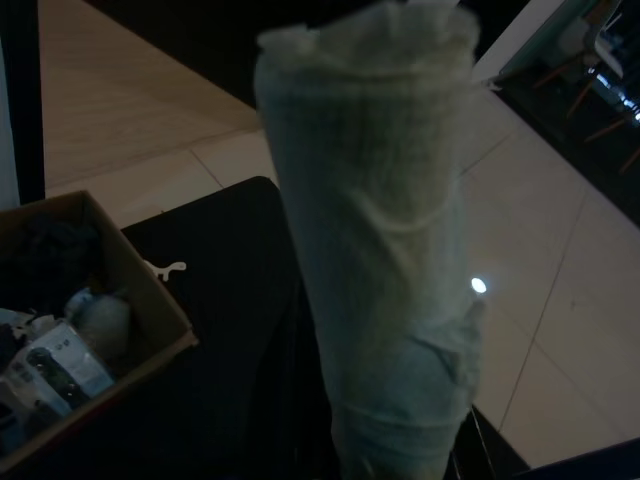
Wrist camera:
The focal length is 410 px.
(1) I'd like the distance from the camera to the surface at x=33, y=344.
A. 0.317 meters
B. 0.831 meters
C. 0.196 meters
D. 0.513 meters
Solution: D
(2) Find the depth of the surface at x=416, y=240.
A. 0.050 meters
B. 0.095 meters
C. 0.336 meters
D. 0.179 meters
Solution: B
(3) Which of the two, the pale cloth-wrapped roll at x=385, y=229 or the surface at x=105, y=303, is further from the camera?
A. the pale cloth-wrapped roll at x=385, y=229
B. the surface at x=105, y=303
Solution: B
(4) need distance the pale cloth-wrapped roll at x=385, y=229 to the surface at x=384, y=312
(in m)
Solution: 0.020 meters
